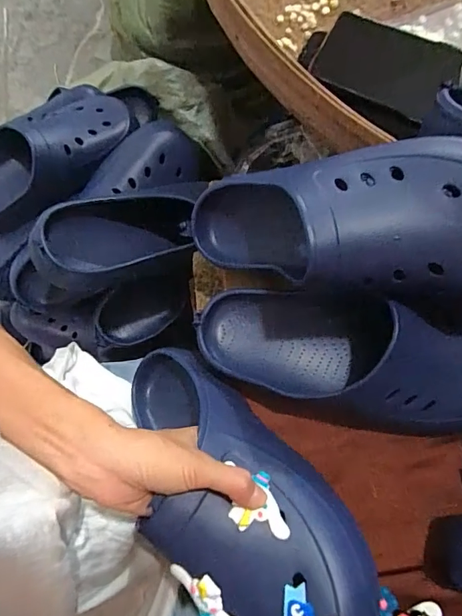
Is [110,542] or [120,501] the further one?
[110,542]

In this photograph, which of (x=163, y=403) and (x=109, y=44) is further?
(x=109, y=44)

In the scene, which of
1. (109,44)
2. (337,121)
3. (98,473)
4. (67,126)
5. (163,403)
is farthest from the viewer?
(109,44)

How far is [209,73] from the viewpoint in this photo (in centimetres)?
119.0

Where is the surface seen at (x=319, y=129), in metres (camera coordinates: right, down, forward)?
(0.081, -0.161, 0.403)

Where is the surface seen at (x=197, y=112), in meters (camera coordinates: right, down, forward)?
(-0.066, -0.404, 0.948)

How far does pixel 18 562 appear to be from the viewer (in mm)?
235

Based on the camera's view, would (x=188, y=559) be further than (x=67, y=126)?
No

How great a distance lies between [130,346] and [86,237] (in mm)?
179

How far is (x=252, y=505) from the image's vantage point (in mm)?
302

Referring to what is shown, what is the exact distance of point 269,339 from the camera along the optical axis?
40.9 centimetres

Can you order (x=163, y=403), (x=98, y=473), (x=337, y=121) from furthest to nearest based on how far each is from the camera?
(x=163, y=403) > (x=337, y=121) > (x=98, y=473)

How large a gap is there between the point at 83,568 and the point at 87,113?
556 mm

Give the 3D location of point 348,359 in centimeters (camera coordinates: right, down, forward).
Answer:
(11.0, 4.8, 40.4)

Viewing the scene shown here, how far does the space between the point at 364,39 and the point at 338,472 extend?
16.73 inches

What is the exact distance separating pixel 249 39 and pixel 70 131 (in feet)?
0.98

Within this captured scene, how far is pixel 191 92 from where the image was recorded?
3.139ft

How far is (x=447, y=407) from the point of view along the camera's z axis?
35.9 centimetres

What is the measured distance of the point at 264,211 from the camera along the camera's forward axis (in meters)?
0.40

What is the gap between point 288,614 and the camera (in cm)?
28.1

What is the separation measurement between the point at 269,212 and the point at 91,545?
1.056ft

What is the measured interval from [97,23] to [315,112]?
1500 millimetres

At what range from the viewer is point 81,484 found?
293mm
